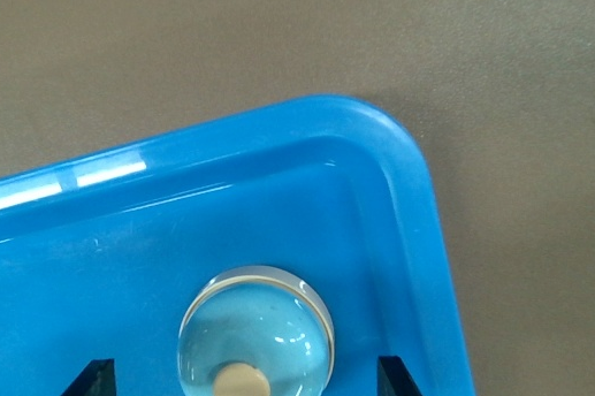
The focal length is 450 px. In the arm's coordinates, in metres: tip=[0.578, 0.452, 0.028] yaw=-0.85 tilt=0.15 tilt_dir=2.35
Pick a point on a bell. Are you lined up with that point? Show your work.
Bell: at (256, 350)
Going straight down, the gripper lands at: (246, 365)
Gap right in the image ≈ 0.006 m
Gap up in the image ≈ 0.010 m
Image right, in the arm's axes = (cos(yaw), sin(yaw)) = (cos(-0.85), sin(-0.85)) = (0.660, -0.751)
Image up, in the arm's axes = (-sin(yaw), cos(yaw)) = (0.751, 0.660)
Move = gap right × image right + gap up × image up = 0.006 × (0.660, -0.751) + 0.010 × (0.751, 0.660) = (0.011, 0.002) m
New position = tip + move = (0.578, 0.452) + (0.011, 0.002) = (0.589, 0.454) m
Length of the move = √(0.011² + 0.002²) = 0.011 m
Lined up (within 0.02 m)? 0.011 < 0.02, so yes
